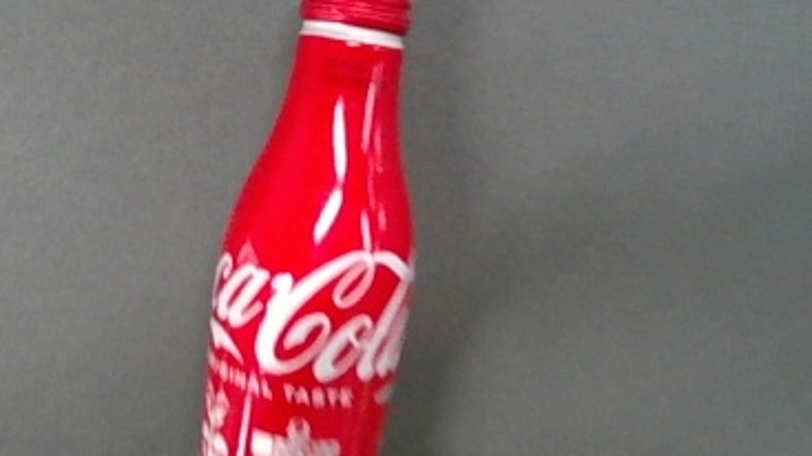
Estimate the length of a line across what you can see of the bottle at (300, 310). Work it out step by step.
Physical size ≈ 4.9 cm
Opposite edges: (213, 300), (406, 324)
Apparent size = √((406 − 213)² + (324 − 300)²) = 194 px
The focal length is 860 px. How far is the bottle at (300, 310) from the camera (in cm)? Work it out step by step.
Depth = focal length × physical size ÷ apparent size = 860 × 4.9 ÷ 194 = 21.7 cm
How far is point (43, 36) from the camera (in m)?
0.251
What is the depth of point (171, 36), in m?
0.249
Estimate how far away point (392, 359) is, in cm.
22.1
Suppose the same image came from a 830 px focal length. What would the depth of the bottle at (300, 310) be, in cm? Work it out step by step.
Depth = focal length × physical size ÷ apparent size = 830 × 4.9 ÷ 194 = 21.0 cm
